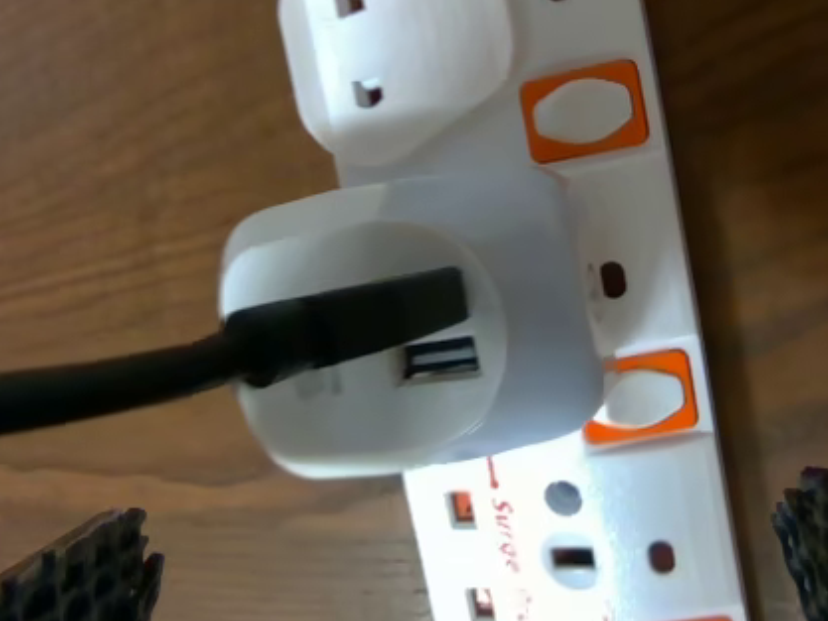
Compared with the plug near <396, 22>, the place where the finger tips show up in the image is lower.
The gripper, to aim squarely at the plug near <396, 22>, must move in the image up.
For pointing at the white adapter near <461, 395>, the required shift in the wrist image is up.
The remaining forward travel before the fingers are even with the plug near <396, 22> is 6 centimeters.
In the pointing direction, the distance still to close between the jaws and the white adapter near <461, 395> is 1 centimeter.
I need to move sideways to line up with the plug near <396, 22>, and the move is 1 centimeter to the left.
